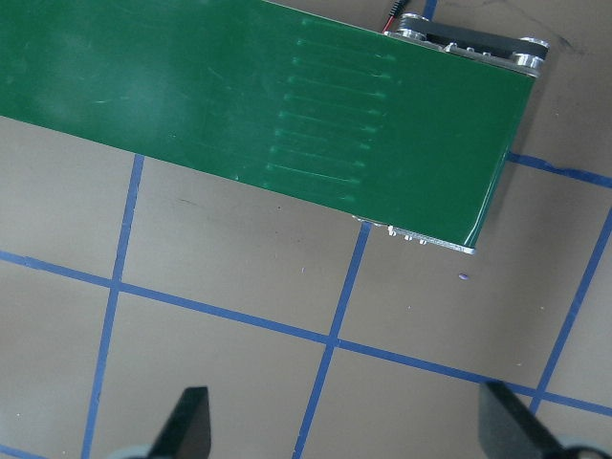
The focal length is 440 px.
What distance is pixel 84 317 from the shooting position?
0.494 meters

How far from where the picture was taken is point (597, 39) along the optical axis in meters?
0.419

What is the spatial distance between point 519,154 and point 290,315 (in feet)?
0.949

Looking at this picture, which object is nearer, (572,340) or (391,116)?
(391,116)

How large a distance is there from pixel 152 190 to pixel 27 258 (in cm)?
16.3

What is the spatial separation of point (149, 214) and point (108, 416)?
249 millimetres

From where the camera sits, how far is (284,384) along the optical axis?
1.641 feet

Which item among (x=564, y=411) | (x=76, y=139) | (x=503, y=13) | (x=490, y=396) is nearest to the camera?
(x=490, y=396)

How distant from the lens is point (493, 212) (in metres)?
0.453

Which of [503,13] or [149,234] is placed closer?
[503,13]

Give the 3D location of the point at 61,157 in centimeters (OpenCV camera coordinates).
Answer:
(-25.9, -7.5, 46.0)

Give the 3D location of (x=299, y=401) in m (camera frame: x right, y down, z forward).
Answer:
(-0.012, 0.196, 0.503)

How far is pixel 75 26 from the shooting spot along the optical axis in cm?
36.7

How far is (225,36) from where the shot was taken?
1.201 feet

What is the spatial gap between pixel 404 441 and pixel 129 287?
1.168 feet

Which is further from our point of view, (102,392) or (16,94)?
(102,392)

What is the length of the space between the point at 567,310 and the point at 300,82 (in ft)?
1.200

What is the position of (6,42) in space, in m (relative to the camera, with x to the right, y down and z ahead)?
(-0.256, -0.157, 0.370)

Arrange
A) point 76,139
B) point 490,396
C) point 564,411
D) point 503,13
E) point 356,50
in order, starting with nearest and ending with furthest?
point 490,396 → point 356,50 → point 503,13 → point 76,139 → point 564,411

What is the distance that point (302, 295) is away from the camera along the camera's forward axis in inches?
18.84

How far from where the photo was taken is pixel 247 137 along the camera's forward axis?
1.240 feet

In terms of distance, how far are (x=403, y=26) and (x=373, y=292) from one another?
26.1 centimetres

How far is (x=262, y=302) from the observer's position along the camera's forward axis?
482 millimetres
